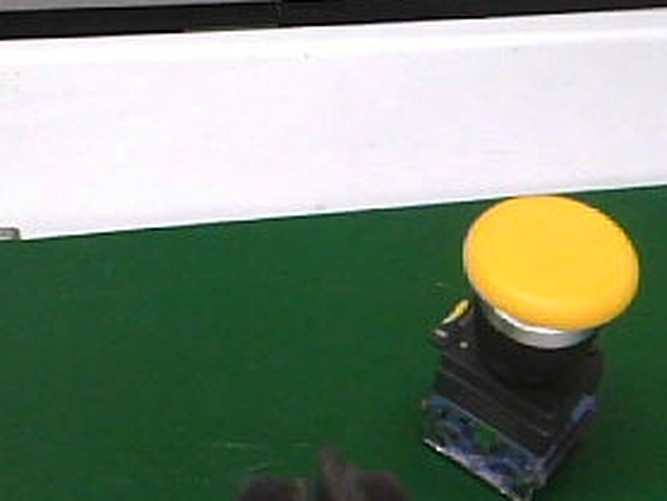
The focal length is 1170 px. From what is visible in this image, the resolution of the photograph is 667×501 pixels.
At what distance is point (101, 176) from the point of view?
47.0cm

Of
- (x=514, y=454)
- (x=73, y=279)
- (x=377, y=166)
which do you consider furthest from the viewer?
(x=377, y=166)

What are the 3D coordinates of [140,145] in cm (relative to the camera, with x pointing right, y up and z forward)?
(-7.9, 4.3, 48.3)

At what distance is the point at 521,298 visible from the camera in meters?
0.254

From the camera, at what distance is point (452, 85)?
1.705 feet

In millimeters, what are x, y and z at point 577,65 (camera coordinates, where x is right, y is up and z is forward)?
(109, 83, 532)

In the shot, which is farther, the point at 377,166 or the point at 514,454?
the point at 377,166

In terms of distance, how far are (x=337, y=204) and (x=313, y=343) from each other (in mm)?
141

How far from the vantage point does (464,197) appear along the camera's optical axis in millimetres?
474

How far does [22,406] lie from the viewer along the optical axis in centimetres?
31.5

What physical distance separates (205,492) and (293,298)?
0.069 metres

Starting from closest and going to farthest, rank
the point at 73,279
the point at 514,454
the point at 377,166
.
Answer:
1. the point at 514,454
2. the point at 73,279
3. the point at 377,166

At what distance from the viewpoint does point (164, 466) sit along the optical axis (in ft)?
1.000

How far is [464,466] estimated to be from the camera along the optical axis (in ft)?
1.009

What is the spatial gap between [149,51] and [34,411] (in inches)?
9.72

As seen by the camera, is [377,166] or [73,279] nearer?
[73,279]

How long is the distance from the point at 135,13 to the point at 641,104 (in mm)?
231

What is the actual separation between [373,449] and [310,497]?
201mm

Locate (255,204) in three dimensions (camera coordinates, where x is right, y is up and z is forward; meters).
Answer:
(-0.031, 0.018, 0.465)

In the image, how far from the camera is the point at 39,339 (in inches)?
13.01

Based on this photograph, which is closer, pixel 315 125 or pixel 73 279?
pixel 73 279

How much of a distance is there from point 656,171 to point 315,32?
0.537 feet

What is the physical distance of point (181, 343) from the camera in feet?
1.089
